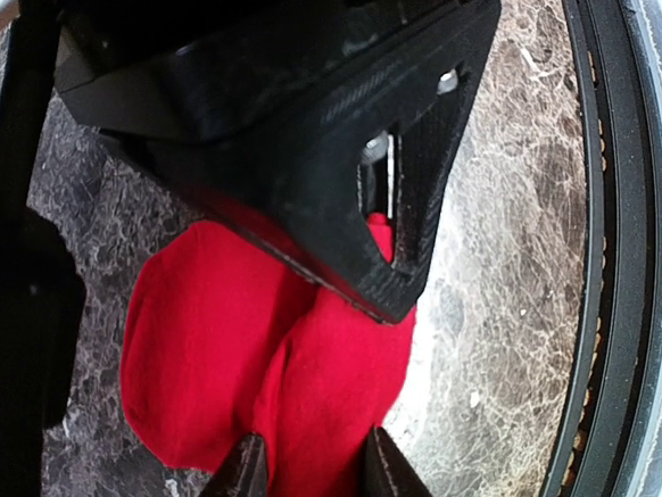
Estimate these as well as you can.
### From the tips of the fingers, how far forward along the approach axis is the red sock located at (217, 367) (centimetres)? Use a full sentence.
To be level with the red sock located at (217, 367), the gripper must still advance 2.0 centimetres.

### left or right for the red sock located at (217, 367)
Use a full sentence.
To bring the tool in line with the red sock located at (217, 367), nudge it left.

